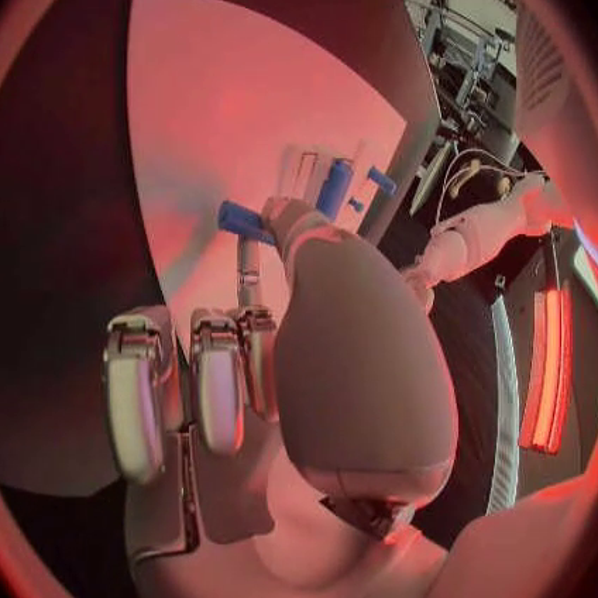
What is the depth value of the spot at pixel (336, 143)? I need it in millimetres. Leave out the unit. 166
How far does the spot at pixel (153, 153) lie from the point of view of this shot? I need it in millimetres. Leave out the unit. 65
the depth at the spot at pixel (279, 148)? I need it in millimetres. Leave out the unit. 125
What depth would a depth sensor at the camera report for the spot at pixel (392, 119)? I need it in millimetres. Leave out the unit. 216
Quick one: depth of the spot at pixel (191, 270)? I need it in millimetres. Leave out the unit. 132
Give me the range from the camera to the spot at pixel (349, 120). I need it in millimetres. Leave out the unit. 157
